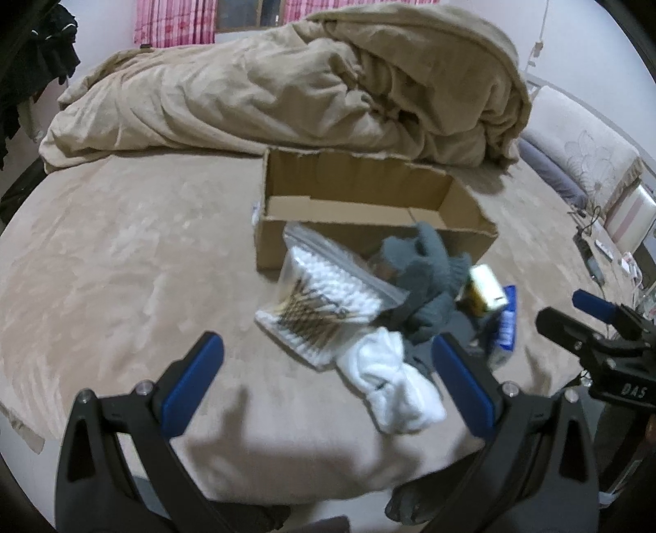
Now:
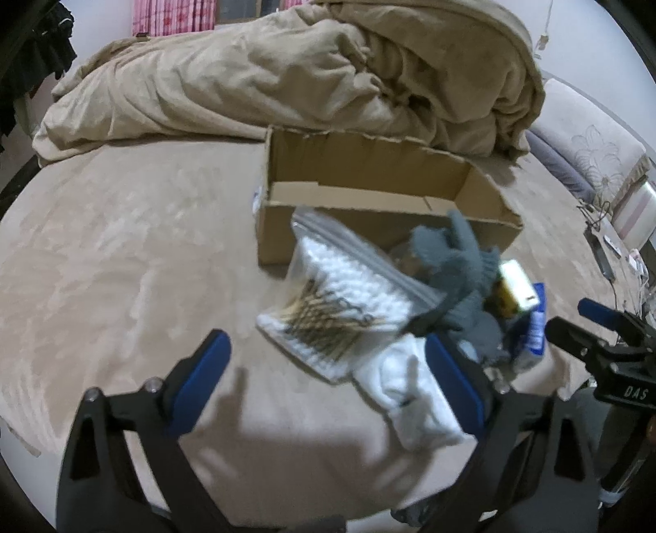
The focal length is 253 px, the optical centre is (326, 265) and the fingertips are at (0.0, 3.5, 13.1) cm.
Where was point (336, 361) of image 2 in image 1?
[320, 349]
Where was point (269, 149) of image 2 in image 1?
[266, 169]
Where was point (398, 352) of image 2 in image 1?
[372, 342]
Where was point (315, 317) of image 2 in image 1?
[301, 311]
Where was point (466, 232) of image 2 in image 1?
[434, 240]
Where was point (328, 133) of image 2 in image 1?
[319, 153]
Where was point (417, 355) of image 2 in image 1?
[389, 345]
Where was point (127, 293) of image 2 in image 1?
[141, 293]
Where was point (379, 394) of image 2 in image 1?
[357, 378]
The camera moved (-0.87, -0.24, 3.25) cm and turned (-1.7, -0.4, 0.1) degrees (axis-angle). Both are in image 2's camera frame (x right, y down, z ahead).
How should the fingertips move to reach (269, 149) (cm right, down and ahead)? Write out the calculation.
In image 1: (266, 169)
Lens distortion: too large to triangulate
Depth by eye ≈ 19.2 cm
Right of the camera ≈ -4.8 cm
Down from the camera ≈ -9.8 cm
From the fingertips = (right, down, depth) - fingertips = (-4.8, -9.8, 19.2) - (0.0, 3.5, 13.1) = (-4.8, -13.3, 6.1) cm
Is that point where the fingertips would close? no
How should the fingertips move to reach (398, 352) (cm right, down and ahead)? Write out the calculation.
In image 1: (372, 342)
Lens distortion: too large to triangulate
Depth by eye ≈ 13.6 cm
Right of the camera ≈ 4.2 cm
Down from the camera ≈ 5.0 cm
From the fingertips = (right, down, depth) - fingertips = (4.2, 5.0, 13.6) - (0.0, 3.5, 13.1) = (4.2, 1.5, 0.5) cm
Is that point where the fingertips would close? maybe
